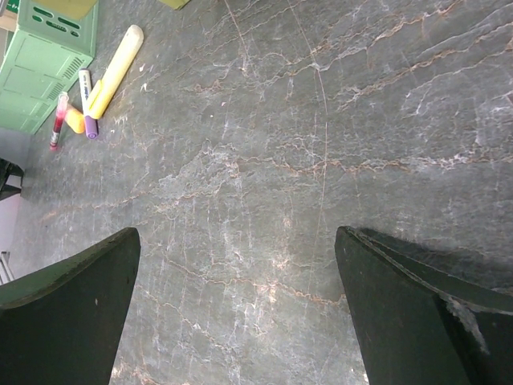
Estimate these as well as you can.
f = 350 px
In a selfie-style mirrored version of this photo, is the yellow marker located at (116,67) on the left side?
no
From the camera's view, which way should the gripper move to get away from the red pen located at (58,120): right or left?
right
